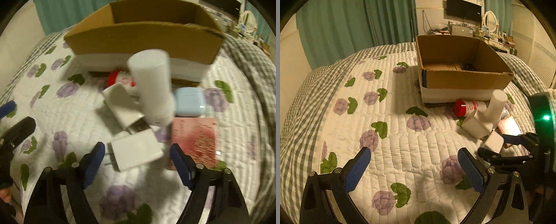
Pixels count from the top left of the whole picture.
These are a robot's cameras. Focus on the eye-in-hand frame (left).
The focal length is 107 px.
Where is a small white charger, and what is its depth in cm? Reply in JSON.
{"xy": [136, 150], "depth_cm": 11.1}
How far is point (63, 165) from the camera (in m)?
0.104
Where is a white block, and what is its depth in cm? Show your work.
Position in the image: (122, 105)
Endpoints: (111, 111), (133, 97)
Apparent size = √((133 − 111)² + (111 − 97)²) = 26 px
True size ≈ 3.0 cm
Distance from the camera = focal length × true size ÷ apparent size = 107 × 3.0 ÷ 26 = 12.3 cm
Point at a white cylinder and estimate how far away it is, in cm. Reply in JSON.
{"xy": [151, 85], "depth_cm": 8.3}
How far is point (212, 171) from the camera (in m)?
0.063
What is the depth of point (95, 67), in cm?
15.7
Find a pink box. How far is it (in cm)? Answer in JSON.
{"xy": [197, 140], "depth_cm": 11.5}
